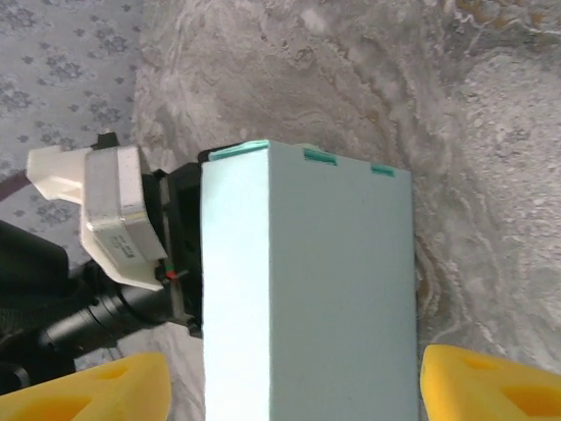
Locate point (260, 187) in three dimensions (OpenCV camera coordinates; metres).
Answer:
(-0.007, -0.008, 0.145)

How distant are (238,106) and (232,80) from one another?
32 mm

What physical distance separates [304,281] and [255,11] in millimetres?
283

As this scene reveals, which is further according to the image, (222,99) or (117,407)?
(222,99)

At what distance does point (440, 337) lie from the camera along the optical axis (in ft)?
0.639

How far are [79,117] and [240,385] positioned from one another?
62.1 centimetres

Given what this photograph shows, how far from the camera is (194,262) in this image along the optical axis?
209 mm

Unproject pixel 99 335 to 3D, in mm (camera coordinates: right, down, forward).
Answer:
(-109, 76, 240)

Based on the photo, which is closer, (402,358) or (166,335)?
(402,358)

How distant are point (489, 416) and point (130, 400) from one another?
63mm

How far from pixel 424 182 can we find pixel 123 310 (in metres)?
0.182

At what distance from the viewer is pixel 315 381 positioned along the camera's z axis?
0.497ft

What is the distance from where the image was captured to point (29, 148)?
613mm

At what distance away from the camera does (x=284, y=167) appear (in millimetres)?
149

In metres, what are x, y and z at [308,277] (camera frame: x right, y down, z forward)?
(0.011, 0.026, 0.153)

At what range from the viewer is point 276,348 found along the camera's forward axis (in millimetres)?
141

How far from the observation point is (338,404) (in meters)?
0.159

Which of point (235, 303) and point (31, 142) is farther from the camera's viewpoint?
point (31, 142)

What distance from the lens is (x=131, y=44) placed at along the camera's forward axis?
66.3cm

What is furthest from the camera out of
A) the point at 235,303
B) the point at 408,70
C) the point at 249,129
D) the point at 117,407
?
the point at 249,129

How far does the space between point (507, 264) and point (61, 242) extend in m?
0.669

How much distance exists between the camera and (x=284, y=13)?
0.314 meters

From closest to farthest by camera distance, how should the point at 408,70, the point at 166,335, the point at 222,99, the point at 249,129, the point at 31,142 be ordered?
the point at 408,70, the point at 249,129, the point at 222,99, the point at 166,335, the point at 31,142
